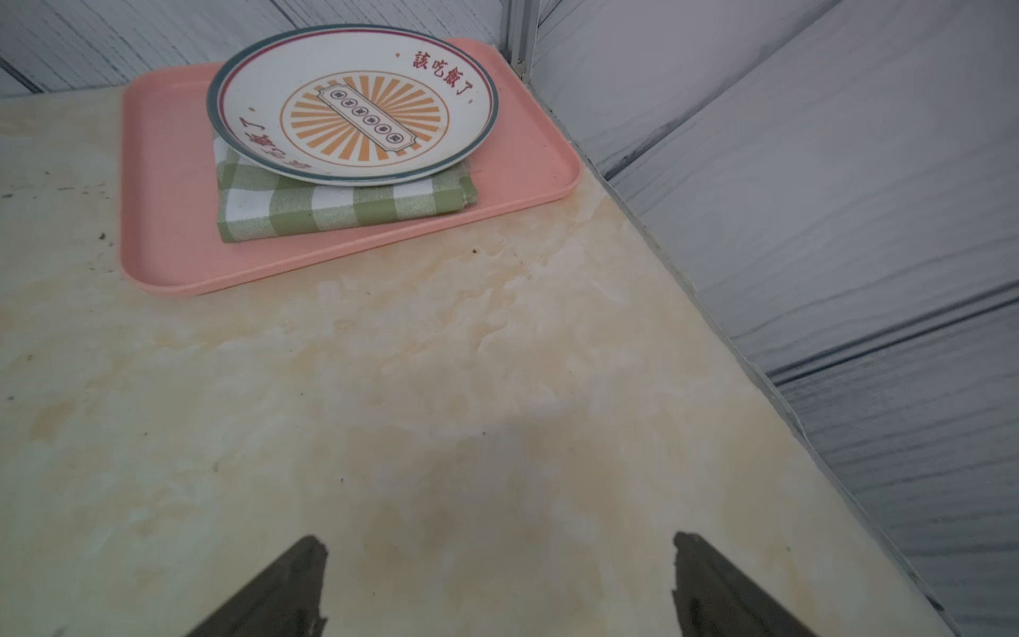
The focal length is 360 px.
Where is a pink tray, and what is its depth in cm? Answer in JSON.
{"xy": [165, 232], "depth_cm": 22.2}
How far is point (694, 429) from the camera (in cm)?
20.2
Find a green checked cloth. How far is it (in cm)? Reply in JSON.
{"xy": [330, 203], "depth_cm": 21.9}
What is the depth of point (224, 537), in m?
0.155
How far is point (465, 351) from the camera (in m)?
0.210
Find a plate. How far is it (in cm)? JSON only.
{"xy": [354, 102], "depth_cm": 27.2}
